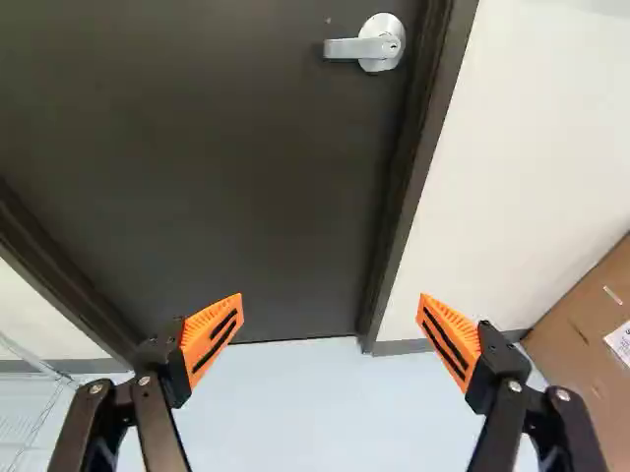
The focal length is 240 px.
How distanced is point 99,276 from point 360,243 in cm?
79.7

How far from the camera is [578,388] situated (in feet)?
2.446

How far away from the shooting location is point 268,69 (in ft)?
1.372

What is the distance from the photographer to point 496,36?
14.38 inches

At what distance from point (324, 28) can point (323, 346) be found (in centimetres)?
96.4

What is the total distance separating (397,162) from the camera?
0.520m

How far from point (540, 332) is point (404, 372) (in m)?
0.544

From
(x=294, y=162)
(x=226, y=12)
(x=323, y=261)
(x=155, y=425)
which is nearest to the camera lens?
(x=155, y=425)

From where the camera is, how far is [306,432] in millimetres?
740

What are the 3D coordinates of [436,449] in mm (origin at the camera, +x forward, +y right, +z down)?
(705, 346, 622)

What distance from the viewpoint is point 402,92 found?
18.03 inches

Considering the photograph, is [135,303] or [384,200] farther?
[135,303]

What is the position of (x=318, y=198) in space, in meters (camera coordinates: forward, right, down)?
(0.593, -0.011, -0.120)

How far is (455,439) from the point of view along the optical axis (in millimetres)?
725

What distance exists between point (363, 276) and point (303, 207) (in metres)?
0.332

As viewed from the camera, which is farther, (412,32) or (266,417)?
(266,417)

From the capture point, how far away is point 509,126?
1.527 ft
